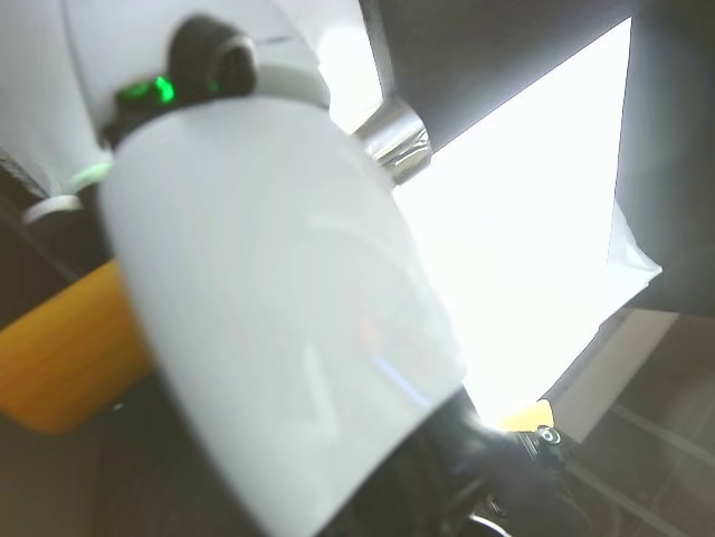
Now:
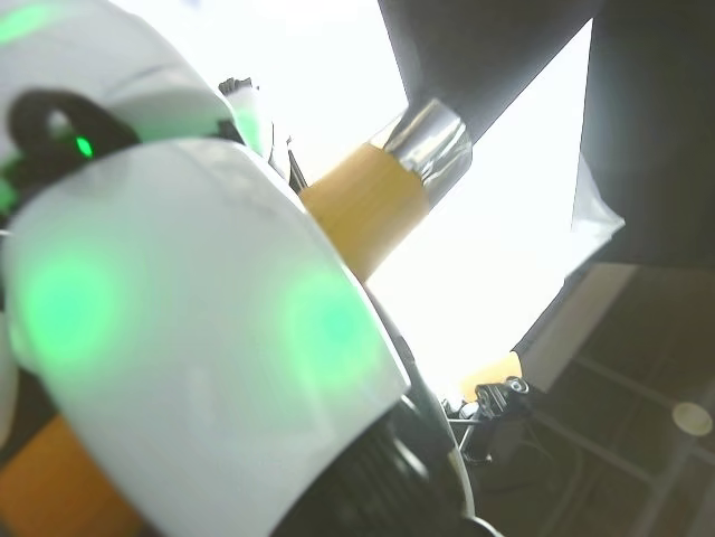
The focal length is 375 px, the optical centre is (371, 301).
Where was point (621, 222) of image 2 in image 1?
[659, 269]
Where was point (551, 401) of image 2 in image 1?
[586, 452]
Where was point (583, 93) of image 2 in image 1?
[617, 144]
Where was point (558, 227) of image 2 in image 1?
[592, 273]
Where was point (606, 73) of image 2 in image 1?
[639, 126]
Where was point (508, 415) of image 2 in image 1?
[539, 465]
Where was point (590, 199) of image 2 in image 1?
[625, 245]
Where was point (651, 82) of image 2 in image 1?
[687, 135]
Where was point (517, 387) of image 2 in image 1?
[549, 437]
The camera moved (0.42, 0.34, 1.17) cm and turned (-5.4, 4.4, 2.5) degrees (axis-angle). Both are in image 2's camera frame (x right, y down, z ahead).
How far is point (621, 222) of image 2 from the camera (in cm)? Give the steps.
Match in image 1: (659, 269)
Lens distortion: too large to triangulate
Depth by eye ≈ 66.7 cm
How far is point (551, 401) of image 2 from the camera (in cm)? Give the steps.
Match in image 1: (586, 452)
Lens distortion: too large to triangulate
Depth by eye ≈ 197.0 cm
